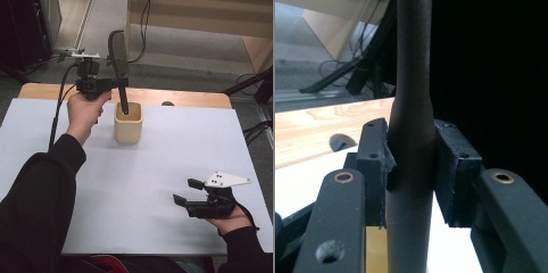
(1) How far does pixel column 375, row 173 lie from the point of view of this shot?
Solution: about 76 mm
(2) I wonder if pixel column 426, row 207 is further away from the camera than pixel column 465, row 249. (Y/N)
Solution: N
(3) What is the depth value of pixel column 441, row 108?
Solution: about 1303 mm
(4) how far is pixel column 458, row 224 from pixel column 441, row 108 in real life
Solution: about 1237 mm
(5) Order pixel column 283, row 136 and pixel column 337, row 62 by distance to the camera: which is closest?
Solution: pixel column 283, row 136
